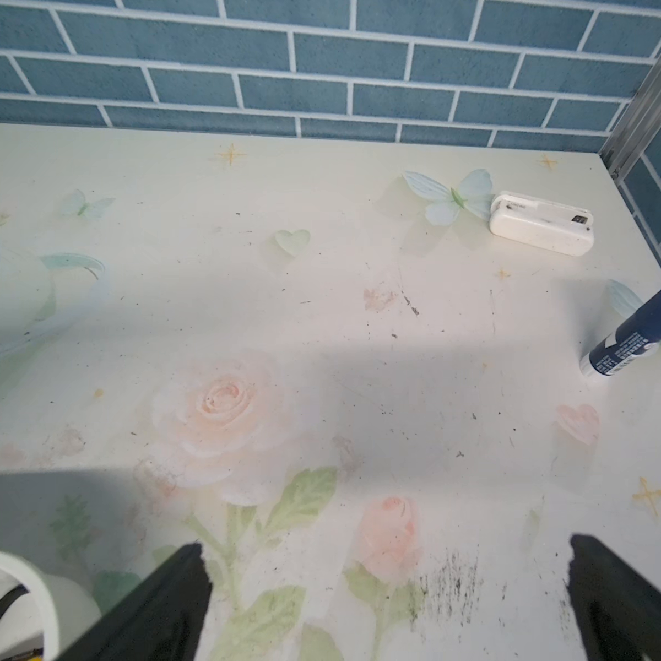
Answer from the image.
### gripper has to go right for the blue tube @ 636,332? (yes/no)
yes

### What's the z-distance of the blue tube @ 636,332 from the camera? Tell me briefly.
Maybe 27.3 cm.

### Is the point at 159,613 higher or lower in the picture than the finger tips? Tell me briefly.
The point at 159,613 is lower in the picture.

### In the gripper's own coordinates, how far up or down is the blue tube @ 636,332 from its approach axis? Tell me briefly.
The gripper should go 2.8 cm down.

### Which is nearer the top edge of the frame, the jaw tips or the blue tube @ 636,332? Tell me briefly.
The blue tube @ 636,332 is nearer the top of the frame than the jaw tips.

